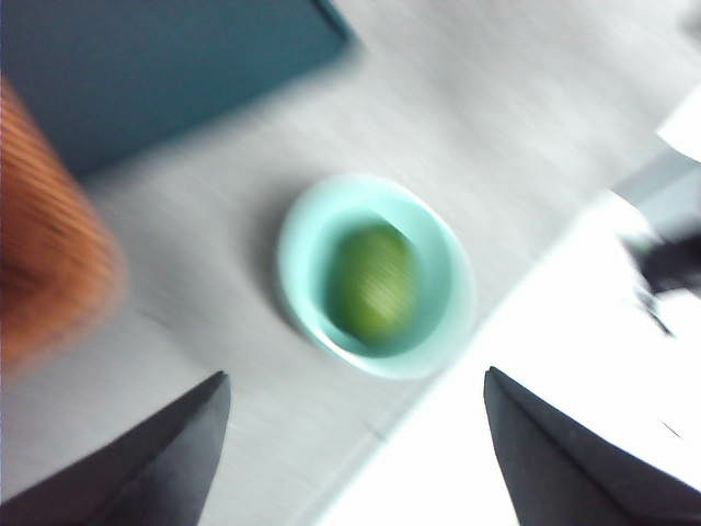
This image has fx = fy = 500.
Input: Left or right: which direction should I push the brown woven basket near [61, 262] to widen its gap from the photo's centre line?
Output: Left
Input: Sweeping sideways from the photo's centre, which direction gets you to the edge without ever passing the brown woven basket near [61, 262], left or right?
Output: Right
